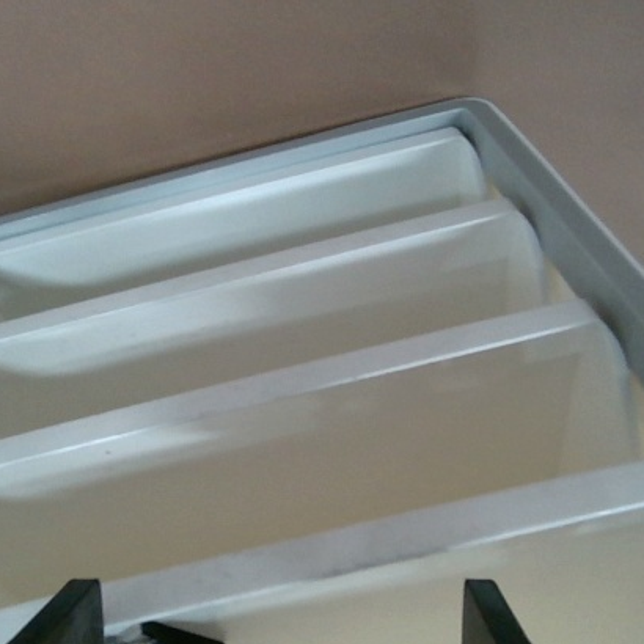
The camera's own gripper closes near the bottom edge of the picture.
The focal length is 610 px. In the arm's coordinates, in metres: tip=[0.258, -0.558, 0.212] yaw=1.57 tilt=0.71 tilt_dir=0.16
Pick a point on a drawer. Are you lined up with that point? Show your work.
Drawer: pixel (333, 597)
Spot straight below the gripper: (284, 613)
Error right in the image ≈ 0.013 m
Error up in the image ≈ 0.012 m
Image right, in the arm's axes = (cos(yaw), sin(yaw)) = (cos(1.57), sin(1.57)) = (0.001, 1.000)
Image up, in the arm's axes = (-sin(yaw), cos(yaw)) = (-1.000, 0.001)
Move = error right * image right + error up * image up = 0.013 * (0.001, 1.000) + 0.012 * (-1.000, 0.001) = (-0.012, 0.013) m
Target = tip + move = (0.258, -0.558) + (-0.012, 0.013) = (0.246, -0.545) m
Distance to move = sqrt((-0.012)^2 + 0.013^2) = 0.018 m
Lined up (within 0.02 m)? 0.018 < 0.02, so yes
